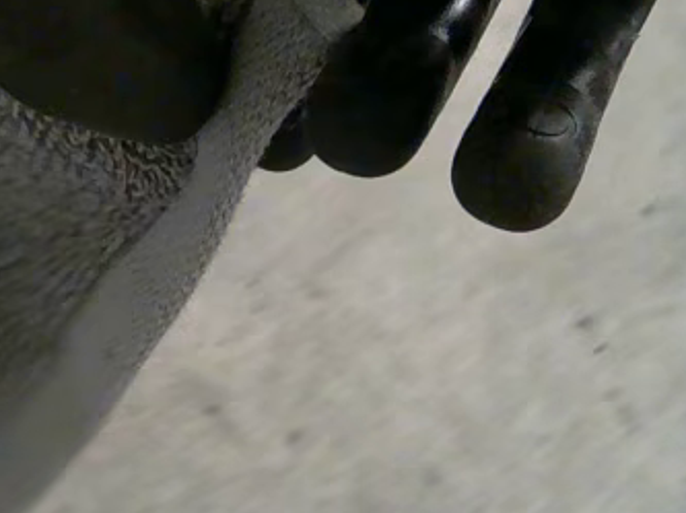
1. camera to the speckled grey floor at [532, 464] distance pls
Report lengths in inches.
25.1
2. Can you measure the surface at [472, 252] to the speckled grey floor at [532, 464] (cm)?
16.9
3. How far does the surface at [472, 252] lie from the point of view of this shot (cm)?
67.4
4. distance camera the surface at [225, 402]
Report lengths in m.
0.592
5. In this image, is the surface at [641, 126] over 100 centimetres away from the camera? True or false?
false
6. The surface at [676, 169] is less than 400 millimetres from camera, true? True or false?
false
